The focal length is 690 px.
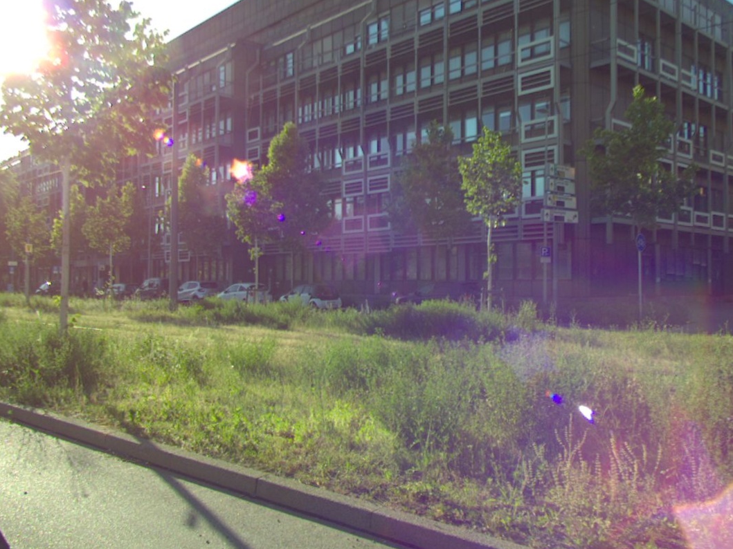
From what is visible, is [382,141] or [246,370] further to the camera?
[382,141]

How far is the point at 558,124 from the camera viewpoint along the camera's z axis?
117ft

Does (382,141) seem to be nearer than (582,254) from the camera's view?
No

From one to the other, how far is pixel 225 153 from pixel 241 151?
1.52 meters

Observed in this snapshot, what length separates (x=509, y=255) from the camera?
45058mm

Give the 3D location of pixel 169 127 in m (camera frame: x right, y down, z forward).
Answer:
(-2.88, -2.09, 9.98)

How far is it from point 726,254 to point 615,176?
22725mm

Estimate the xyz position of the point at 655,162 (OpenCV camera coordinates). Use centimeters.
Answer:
(1108, -417, 2659)

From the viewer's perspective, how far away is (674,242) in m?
40.4

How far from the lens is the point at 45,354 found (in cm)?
890

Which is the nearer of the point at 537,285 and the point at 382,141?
the point at 537,285

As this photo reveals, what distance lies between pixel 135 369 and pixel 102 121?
3.47 meters

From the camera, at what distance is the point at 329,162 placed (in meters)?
52.5

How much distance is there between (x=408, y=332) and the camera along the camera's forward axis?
57.4ft

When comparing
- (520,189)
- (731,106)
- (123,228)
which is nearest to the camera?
(520,189)

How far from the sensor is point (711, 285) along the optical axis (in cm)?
4621

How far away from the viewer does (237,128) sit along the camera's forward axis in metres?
57.1

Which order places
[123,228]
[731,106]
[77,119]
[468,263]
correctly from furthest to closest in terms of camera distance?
1. [731,106]
2. [468,263]
3. [123,228]
4. [77,119]

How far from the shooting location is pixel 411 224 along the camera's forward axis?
32.2 metres

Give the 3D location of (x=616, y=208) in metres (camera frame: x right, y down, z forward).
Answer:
(9.78, -2.53, 27.16)

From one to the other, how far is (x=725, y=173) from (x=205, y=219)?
34698mm

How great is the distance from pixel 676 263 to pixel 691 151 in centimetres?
673

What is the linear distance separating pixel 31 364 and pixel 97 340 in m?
1.13
